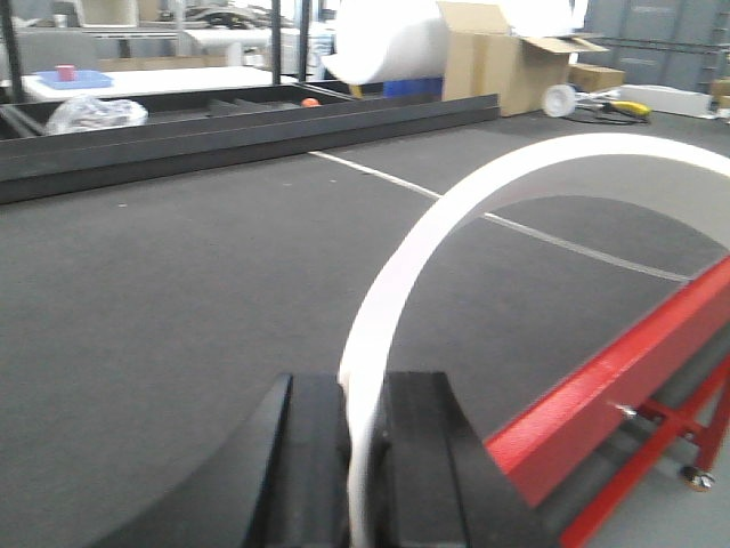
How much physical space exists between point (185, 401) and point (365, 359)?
1.526 ft

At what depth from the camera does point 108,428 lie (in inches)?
20.03

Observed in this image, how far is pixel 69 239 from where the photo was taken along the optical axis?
0.874 meters

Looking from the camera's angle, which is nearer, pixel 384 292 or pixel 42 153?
pixel 384 292

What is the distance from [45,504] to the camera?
1.400ft

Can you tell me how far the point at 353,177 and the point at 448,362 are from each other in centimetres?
70.9

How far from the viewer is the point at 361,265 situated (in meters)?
0.855

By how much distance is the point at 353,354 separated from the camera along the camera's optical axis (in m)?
0.117

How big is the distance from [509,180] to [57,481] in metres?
0.459

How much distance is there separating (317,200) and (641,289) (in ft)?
1.875

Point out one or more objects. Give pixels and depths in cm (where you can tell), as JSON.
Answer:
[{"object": "roll", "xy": [388, 40]}, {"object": "long tray", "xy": [228, 126]}, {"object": "curved strip", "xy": [422, 246], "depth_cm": 13.0}, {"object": "cardboard box", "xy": [502, 69]}]

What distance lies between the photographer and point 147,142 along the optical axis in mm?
1126

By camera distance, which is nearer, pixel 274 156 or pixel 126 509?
pixel 126 509

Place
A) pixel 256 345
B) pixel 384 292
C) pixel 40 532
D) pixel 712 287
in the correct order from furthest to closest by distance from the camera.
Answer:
pixel 712 287 → pixel 256 345 → pixel 40 532 → pixel 384 292

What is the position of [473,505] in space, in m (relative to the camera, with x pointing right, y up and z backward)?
(0.017, -0.035, -0.077)

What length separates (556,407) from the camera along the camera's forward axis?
0.535 meters

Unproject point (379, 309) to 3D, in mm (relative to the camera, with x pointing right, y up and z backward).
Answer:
(6, -14, -121)

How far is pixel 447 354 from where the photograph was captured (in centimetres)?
62.6
